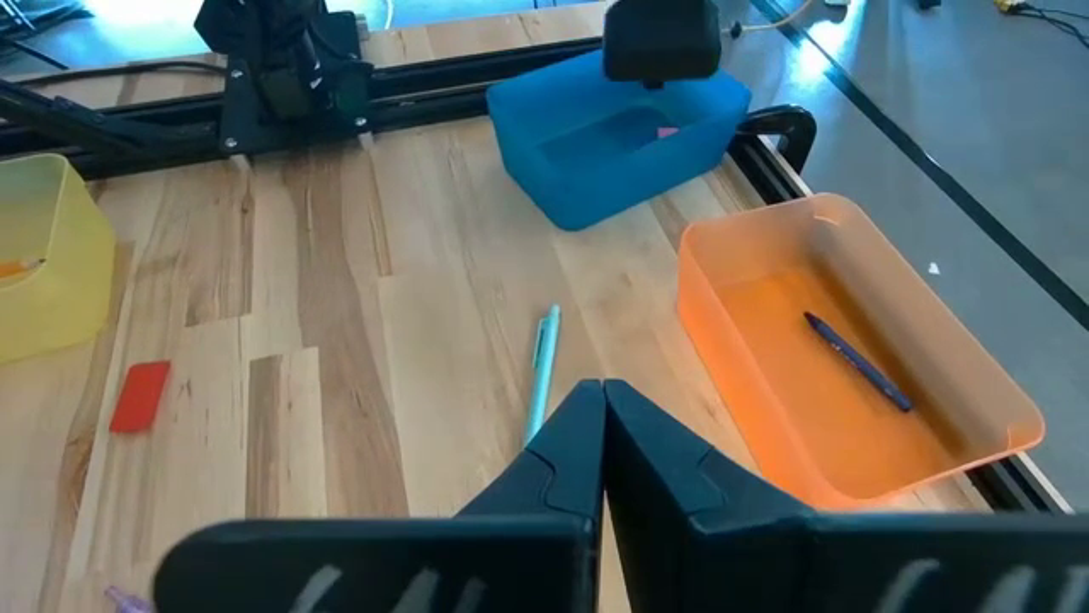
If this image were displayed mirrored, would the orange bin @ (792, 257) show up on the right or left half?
left
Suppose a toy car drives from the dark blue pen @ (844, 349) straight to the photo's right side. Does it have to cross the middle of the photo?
no
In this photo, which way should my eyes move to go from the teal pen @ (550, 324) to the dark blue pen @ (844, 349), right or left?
right
